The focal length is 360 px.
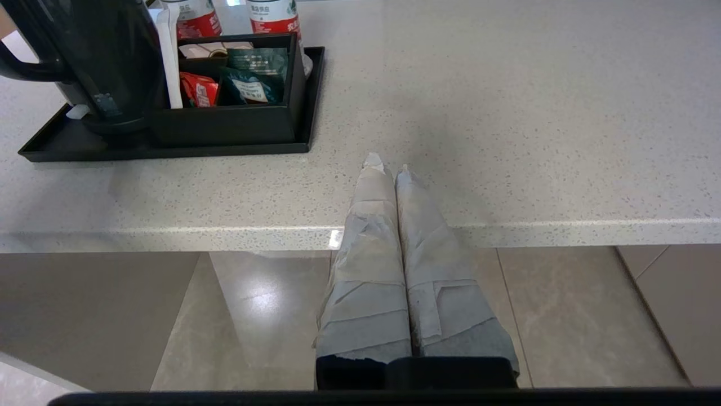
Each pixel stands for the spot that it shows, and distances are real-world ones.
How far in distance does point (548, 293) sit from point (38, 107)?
140.7 cm

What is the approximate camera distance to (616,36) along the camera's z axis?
55.9 centimetres

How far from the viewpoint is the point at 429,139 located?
416 millimetres

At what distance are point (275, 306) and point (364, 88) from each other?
0.967 m

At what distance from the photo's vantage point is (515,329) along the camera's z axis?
3.859ft

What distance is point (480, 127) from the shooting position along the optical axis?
426mm

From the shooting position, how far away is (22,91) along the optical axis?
54.0cm

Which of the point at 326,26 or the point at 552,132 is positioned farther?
the point at 326,26

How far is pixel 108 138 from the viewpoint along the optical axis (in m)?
0.442

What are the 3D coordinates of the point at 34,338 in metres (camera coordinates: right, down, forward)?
(-0.700, 0.284, 0.768)

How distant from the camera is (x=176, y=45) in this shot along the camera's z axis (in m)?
0.409

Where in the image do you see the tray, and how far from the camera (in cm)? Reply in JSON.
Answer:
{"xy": [168, 150], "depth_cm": 41.3}

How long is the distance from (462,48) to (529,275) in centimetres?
100.2

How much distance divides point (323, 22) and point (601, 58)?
1.435 feet

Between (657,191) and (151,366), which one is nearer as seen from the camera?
(657,191)

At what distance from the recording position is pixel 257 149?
40.5 cm

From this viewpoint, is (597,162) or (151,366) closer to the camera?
(597,162)

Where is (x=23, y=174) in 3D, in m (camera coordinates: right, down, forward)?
(-0.397, -0.036, 0.422)
